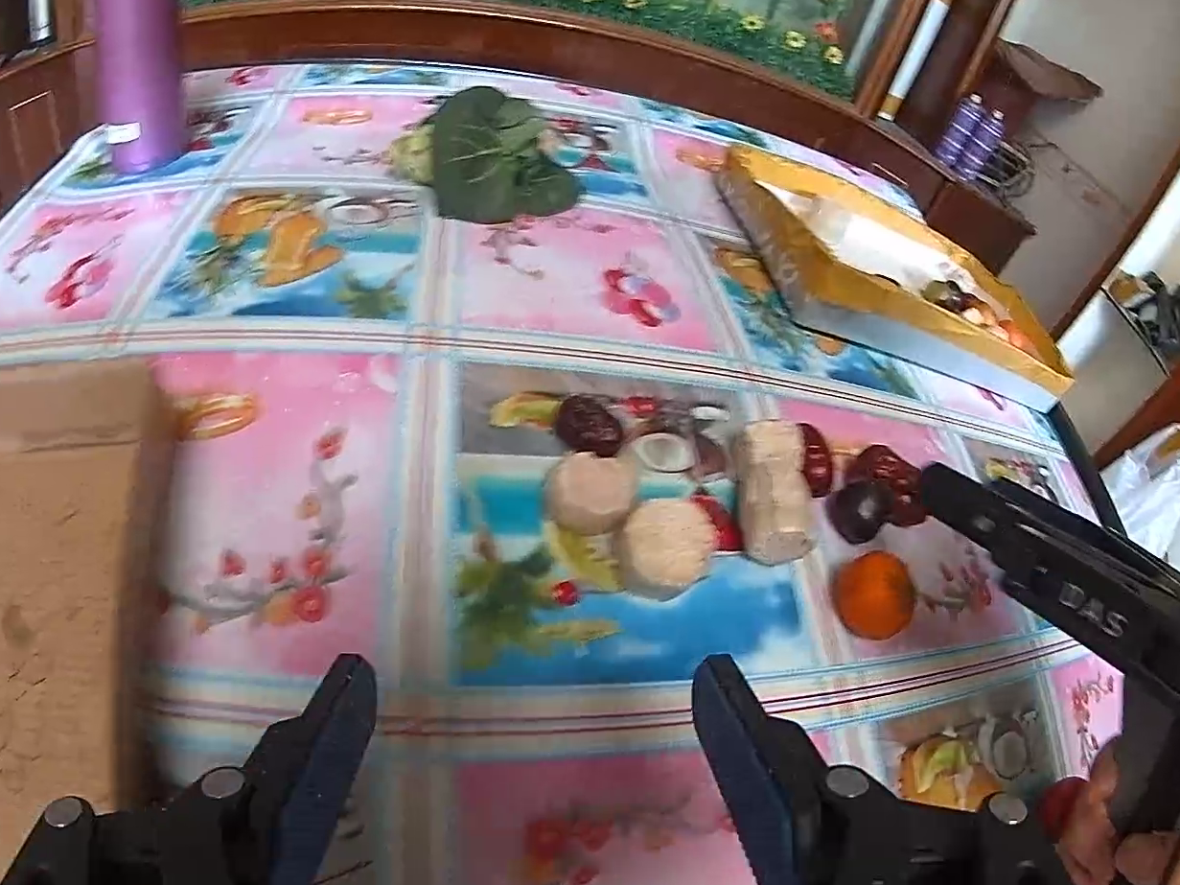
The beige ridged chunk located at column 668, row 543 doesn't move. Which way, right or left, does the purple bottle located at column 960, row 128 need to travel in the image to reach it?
Left
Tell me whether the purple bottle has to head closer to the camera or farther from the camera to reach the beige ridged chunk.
Closer
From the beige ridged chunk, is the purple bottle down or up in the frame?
Up
